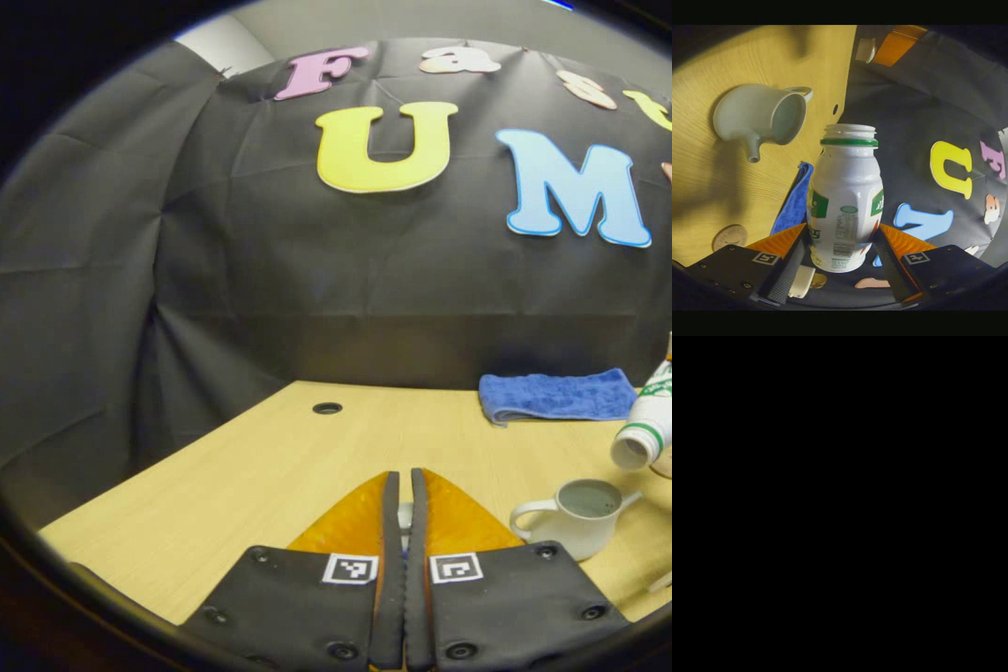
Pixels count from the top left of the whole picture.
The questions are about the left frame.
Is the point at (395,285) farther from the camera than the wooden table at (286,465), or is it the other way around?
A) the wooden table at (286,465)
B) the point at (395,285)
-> B) the point at (395,285)
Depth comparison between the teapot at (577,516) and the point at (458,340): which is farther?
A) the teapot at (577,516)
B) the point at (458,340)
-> B) the point at (458,340)
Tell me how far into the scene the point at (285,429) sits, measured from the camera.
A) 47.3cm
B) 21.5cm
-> A) 47.3cm
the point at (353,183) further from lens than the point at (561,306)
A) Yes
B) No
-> A) Yes
